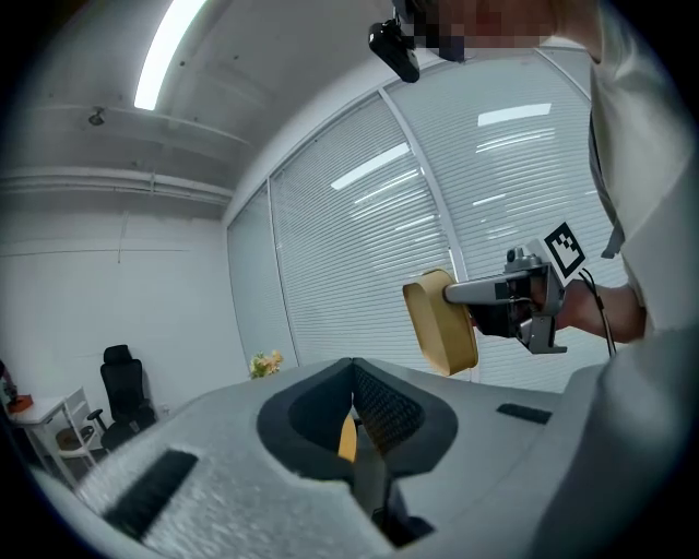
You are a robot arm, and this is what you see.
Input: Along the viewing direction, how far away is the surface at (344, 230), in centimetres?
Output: 89.1 cm.
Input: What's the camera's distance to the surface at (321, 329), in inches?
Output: 39.9 in.
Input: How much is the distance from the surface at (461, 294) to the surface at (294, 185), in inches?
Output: 51.6 in.
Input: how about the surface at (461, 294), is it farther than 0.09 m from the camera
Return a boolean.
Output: True
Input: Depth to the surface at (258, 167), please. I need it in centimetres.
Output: 136.8 cm.
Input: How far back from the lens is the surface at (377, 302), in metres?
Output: 0.802 m.
